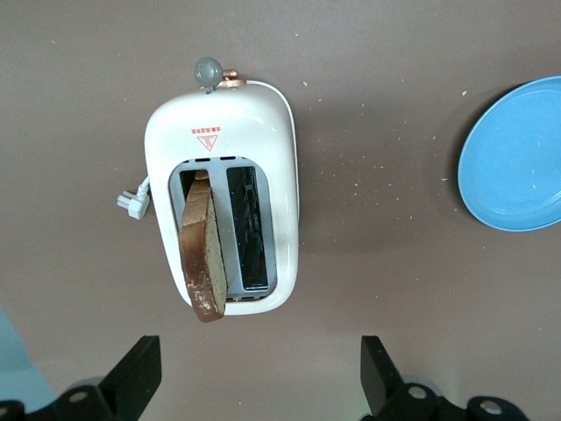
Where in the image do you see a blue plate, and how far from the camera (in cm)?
(516, 158), 44.2 cm

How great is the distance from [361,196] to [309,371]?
0.341 metres

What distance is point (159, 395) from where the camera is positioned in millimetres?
637

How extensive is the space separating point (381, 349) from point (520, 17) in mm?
439

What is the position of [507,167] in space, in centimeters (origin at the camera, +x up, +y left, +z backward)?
(6.2, -29.6, -44.7)

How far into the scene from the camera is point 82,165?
1.507 ft

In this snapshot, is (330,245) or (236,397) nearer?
(330,245)

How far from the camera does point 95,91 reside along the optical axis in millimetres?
421

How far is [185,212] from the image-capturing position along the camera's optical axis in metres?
0.273

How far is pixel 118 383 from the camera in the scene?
114 millimetres

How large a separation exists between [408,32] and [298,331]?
0.460 metres

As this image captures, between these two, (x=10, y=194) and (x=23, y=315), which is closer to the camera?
(x=10, y=194)

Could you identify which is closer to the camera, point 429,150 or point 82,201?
point 429,150

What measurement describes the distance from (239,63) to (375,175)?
22.5 centimetres

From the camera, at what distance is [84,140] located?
446 millimetres

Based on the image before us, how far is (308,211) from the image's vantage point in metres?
0.482

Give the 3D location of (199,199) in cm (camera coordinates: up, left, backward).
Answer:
(1.3, 7.1, -28.6)

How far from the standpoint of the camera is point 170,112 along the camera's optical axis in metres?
0.278
